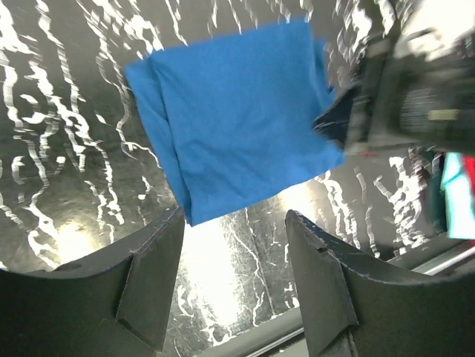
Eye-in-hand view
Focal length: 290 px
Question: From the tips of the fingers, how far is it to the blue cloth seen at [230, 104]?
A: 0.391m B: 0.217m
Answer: B: 0.217m

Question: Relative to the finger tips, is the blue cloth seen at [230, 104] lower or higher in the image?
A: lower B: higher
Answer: B: higher

